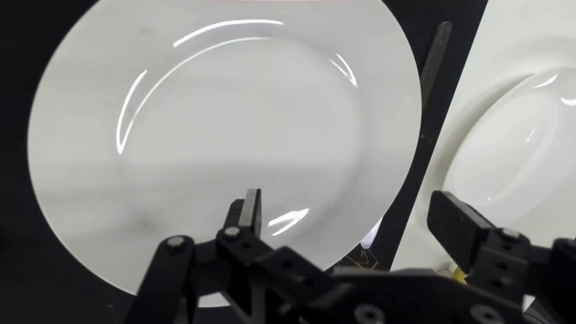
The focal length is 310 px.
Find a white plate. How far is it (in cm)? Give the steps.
Position in the image: (209, 99)
Edge pixels: (28, 146), (415, 146)
Apparent size = 415 − 28 = 387 px
Real size ≈ 23.9 cm
Distance from the camera = focal length × real size ÷ apparent size = 310 × 23.9 ÷ 387 = 19.1 cm
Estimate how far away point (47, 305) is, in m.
0.22
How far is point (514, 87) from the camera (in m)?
0.27
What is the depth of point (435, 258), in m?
0.38
